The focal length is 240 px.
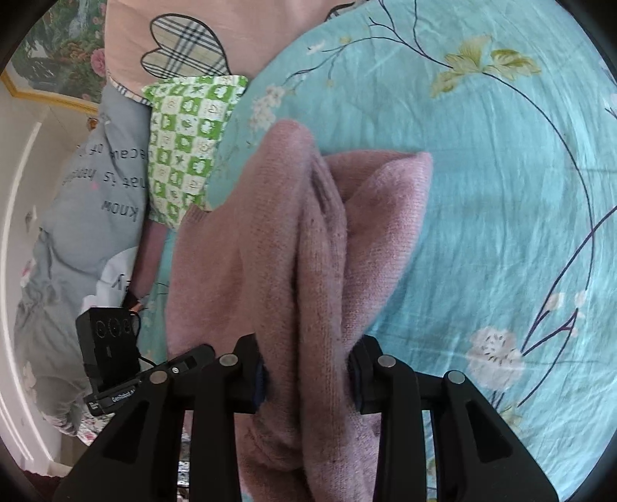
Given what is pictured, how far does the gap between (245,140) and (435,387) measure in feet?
1.04

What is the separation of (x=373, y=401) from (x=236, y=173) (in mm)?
303

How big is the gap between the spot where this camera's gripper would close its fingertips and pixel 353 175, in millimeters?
89

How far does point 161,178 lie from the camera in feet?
1.32

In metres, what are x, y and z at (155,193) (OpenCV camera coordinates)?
(-0.323, -0.135, 0.424)

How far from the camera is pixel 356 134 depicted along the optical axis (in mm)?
145

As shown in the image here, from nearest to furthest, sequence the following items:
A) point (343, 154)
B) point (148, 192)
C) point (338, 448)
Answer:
point (338, 448)
point (343, 154)
point (148, 192)

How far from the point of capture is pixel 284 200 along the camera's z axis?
0.09 m

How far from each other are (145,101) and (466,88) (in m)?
0.58

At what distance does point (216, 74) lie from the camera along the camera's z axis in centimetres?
30.2

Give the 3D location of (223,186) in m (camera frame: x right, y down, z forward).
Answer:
(-0.123, -0.104, 0.330)

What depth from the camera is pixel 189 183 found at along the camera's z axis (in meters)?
0.38

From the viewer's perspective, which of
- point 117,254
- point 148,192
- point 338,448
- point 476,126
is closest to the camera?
point 338,448

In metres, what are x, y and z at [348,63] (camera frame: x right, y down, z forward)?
(0.036, -0.164, 0.151)

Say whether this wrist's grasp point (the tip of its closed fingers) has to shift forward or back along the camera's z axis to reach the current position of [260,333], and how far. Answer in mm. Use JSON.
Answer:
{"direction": "back", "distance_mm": 44}

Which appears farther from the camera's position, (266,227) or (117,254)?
(117,254)

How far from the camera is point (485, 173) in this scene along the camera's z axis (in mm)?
87

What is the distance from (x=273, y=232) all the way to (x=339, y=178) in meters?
0.07

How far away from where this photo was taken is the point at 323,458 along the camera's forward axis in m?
0.06

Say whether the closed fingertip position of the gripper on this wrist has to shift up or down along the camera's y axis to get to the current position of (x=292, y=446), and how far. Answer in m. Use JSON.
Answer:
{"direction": "down", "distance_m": 0.045}

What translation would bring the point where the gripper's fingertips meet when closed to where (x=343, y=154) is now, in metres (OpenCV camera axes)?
(0.023, -0.102, 0.013)

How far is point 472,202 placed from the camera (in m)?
0.10

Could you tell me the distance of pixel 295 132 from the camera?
9.8cm

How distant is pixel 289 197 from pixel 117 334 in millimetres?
253

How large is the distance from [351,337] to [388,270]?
0.03m

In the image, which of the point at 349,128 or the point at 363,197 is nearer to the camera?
the point at 363,197

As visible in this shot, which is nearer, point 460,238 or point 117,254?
point 460,238
